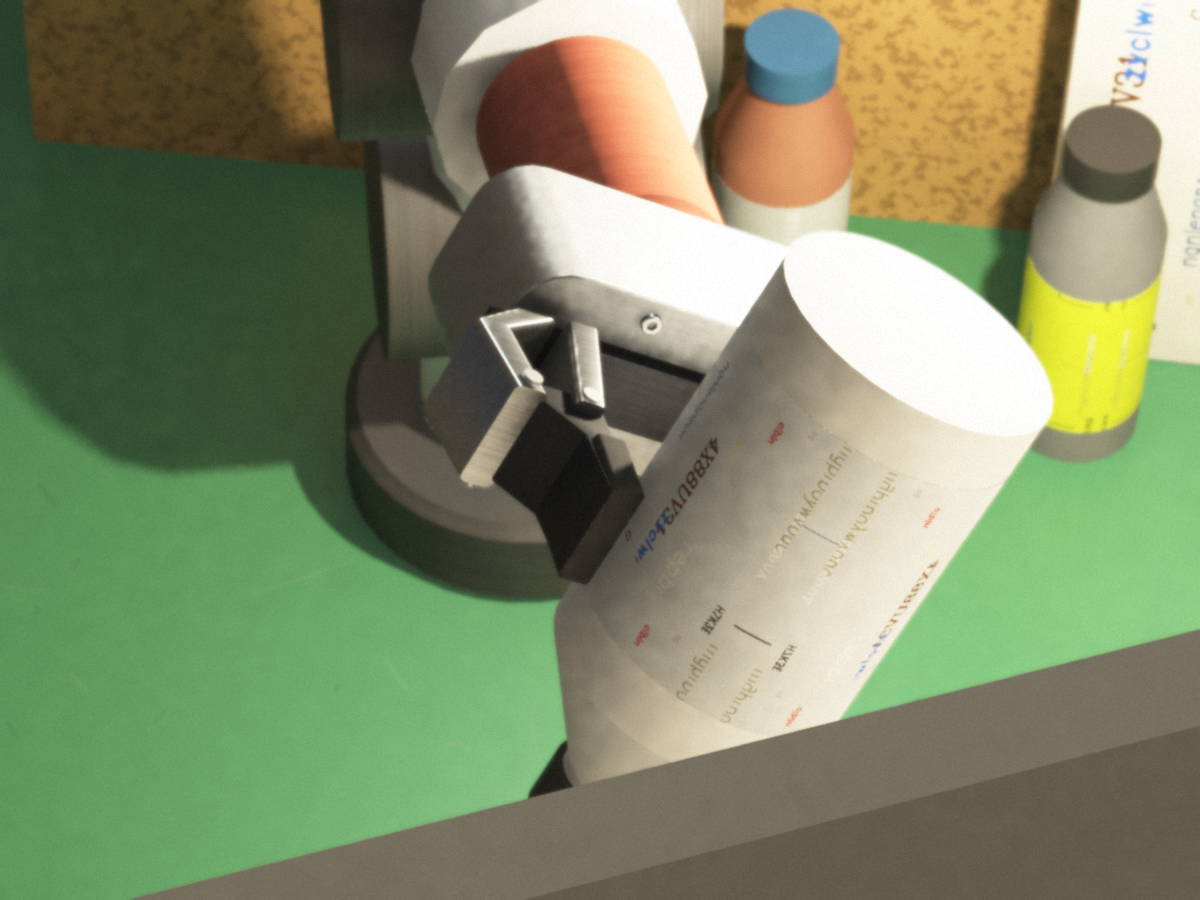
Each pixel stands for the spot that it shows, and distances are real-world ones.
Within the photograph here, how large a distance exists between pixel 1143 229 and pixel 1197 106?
4.5 centimetres

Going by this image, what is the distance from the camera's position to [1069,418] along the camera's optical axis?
1568mm

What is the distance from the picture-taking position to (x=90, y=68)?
1.638 meters

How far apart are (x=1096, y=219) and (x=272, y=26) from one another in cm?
29.2

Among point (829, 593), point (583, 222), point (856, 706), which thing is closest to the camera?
point (829, 593)

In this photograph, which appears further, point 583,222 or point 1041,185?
point 1041,185

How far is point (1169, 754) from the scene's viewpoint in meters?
0.852

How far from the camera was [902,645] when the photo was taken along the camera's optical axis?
1531 millimetres

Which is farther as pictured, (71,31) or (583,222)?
(71,31)

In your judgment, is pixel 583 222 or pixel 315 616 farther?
pixel 315 616

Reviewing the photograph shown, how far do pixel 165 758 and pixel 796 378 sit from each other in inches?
21.03

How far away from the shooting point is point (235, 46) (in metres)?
1.623

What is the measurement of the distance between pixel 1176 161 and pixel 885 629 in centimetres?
54.2

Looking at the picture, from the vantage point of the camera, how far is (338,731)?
59.15 inches

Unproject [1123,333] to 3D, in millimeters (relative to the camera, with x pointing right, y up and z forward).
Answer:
(166, 37, 1539)

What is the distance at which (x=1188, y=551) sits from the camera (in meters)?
1.560

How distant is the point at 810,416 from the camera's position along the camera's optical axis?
3.280ft

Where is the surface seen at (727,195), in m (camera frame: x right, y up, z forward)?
(0.041, 0.081, 1.556)

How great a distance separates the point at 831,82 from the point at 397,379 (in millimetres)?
168

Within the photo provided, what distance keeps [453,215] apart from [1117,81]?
226 millimetres

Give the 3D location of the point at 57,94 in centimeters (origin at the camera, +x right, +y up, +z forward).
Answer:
(-18.4, 12.0, 164.8)

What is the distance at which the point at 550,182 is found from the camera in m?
1.105

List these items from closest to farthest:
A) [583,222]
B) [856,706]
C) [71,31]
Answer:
[583,222], [856,706], [71,31]
